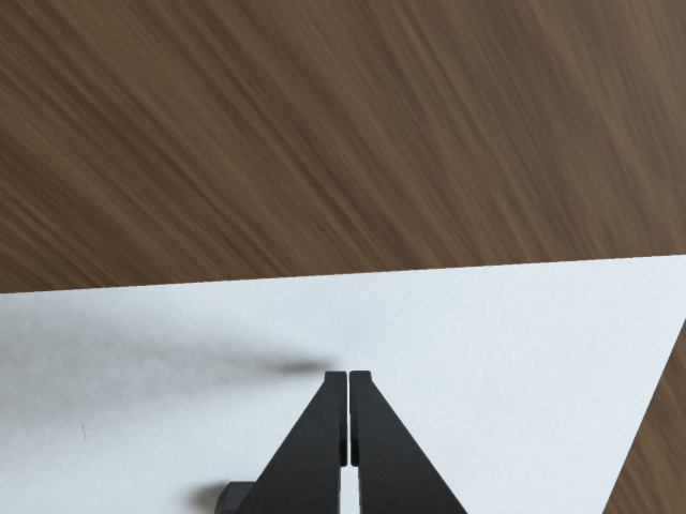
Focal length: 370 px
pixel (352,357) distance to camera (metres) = 0.150
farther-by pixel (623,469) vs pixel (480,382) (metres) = 0.028
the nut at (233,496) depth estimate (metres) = 0.175
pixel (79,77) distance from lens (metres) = 0.104
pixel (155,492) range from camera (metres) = 0.185
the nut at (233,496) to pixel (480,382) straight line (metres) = 0.128
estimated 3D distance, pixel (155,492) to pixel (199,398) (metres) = 0.071
